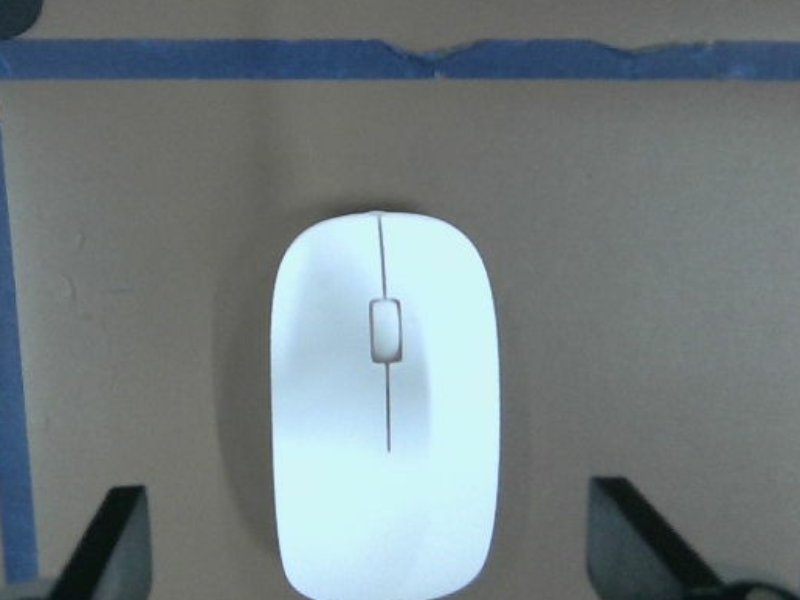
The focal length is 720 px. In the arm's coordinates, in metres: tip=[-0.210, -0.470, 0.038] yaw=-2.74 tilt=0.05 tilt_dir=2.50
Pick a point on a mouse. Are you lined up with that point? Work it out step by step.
Mouse: pixel (385, 352)
Going straight down, the gripper lands at: (355, 454)
Offset right in the image ≈ 0.008 m
Offset up in the image ≈ 0.026 m
Image right, in the arm's axes = (cos(yaw), sin(yaw)) = (cos(-2.74), sin(-2.74)) = (-0.920, -0.391)
Image up, in the arm's axes = (-sin(yaw), cos(yaw)) = (0.391, -0.920)
Move = offset right · image right + offset up · image up = 0.008 · (-0.920, -0.391) + 0.026 · (0.391, -0.920) = (0.003, -0.027) m
New position = tip + move = (-0.210, -0.470) + (0.003, -0.027) = (-0.207, -0.497) m
Length of the move = √(0.003² + (-0.027)²) = 0.027 m
Lined up (within 0.02 m)? 0.027 ≥ 0.02, so no
